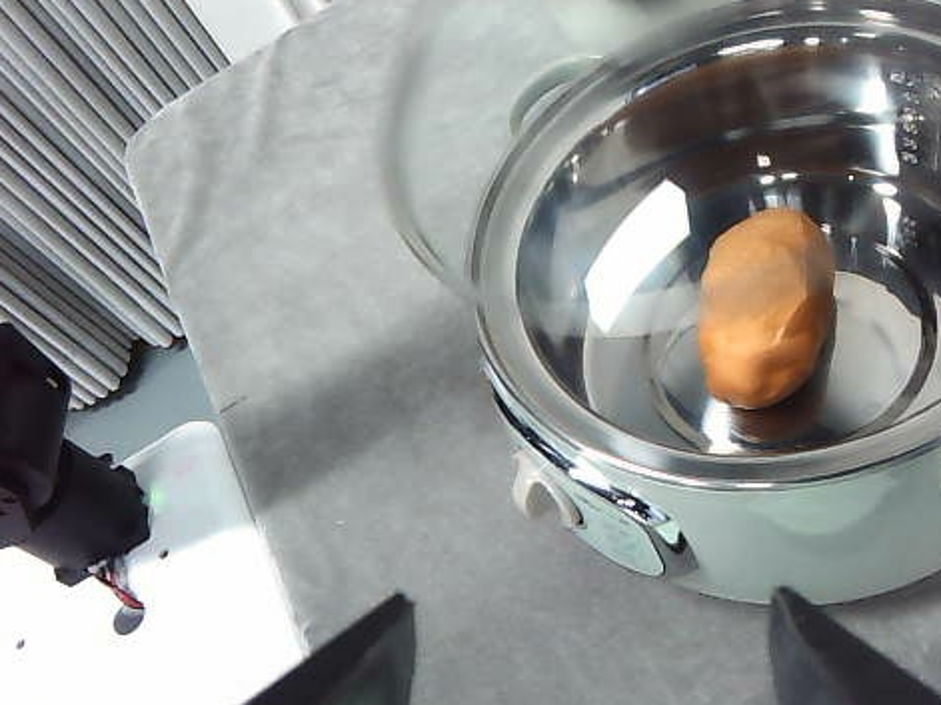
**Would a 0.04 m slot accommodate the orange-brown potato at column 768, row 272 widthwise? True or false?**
False

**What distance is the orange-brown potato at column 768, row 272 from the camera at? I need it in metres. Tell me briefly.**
The range from the camera to the orange-brown potato at column 768, row 272 is 0.369 m.

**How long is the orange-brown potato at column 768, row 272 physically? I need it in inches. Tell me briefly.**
End to end, the orange-brown potato at column 768, row 272 spans about 3.3 in.

